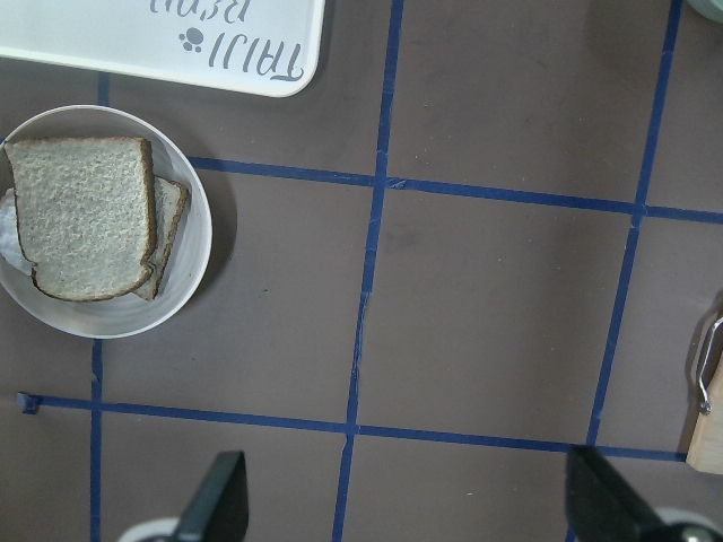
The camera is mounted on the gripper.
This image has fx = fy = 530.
Is the gripper more to the left than the plate located at (127, 315) is? -> No.
how far is the plate located at (127, 315) in front of gripper along the direction its pointing
Use cm. -> ~31.1 cm.
